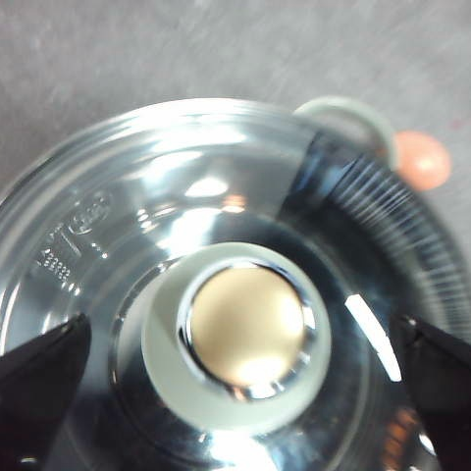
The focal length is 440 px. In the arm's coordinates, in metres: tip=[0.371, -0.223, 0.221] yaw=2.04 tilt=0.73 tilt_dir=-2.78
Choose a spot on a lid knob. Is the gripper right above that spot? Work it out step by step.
Lid knob: pixel (238, 335)
Going straight down, the gripper lands at: (236, 333)
Error right in the picture ≈ 0.001 m
Error up in the picture ≈ 0.000 m
Picture right, in the arm's axes = (cos(yaw), sin(yaw)) = (cos(2.04), sin(2.04)) = (-0.452, 0.892)
Picture up, in the arm's axes = (-sin(yaw), cos(yaw)) = (-0.892, -0.452)
Move = error right * picture right + error up * picture up = 0.001 * (-0.452, 0.892) + 0.000 * (-0.892, -0.452) = (0.000, 0.001) m
New position = tip + move = (0.371, -0.223) + (0.000, 0.001) = (0.371, -0.222) m
Length of the move = sqrt(0.000^2 + 0.001^2) = 0.001 m
Lined up (within 0.02 m)? 0.001 < 0.02, so yes
